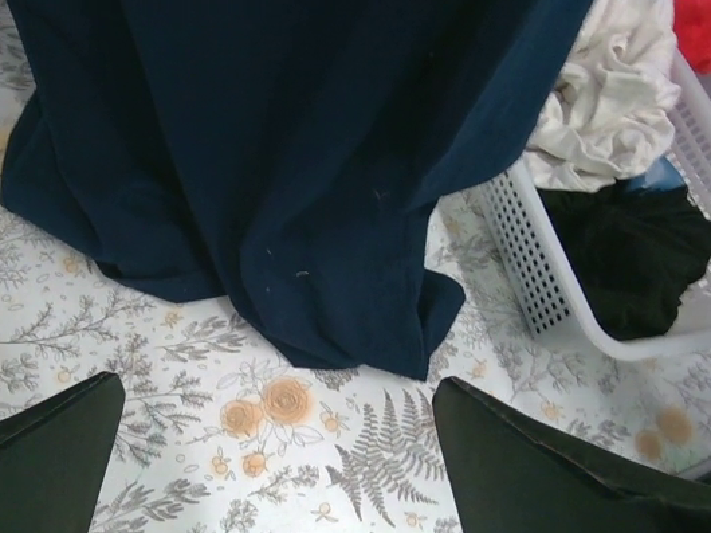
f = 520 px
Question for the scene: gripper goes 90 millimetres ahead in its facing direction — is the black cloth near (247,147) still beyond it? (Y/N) Y
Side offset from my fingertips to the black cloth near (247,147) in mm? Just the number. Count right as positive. -20
